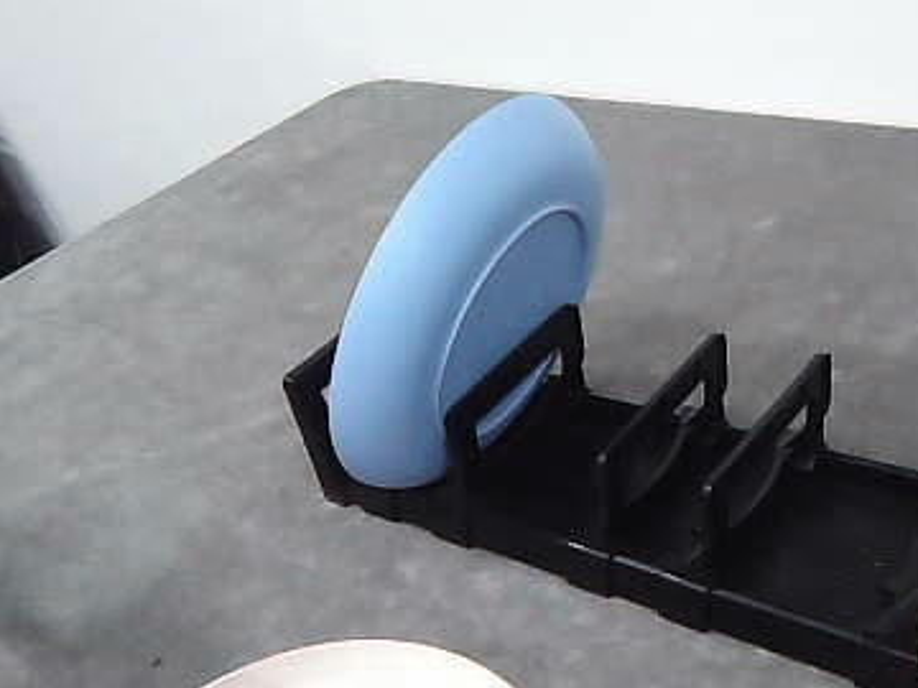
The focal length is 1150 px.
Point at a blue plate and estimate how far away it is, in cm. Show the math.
Location: (490, 240)
Endpoints: (335, 448), (583, 131)
Span in the image = √((583 - 335)² + (448 - 131)²) = 402 px
Physical span ≈ 18.1 cm
Depth = focal length × physical span / span in the image = 1150 × 18.1 / 402 = 51.8 cm
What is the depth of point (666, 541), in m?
0.525
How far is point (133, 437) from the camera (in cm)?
70.9
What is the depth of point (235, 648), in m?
0.547
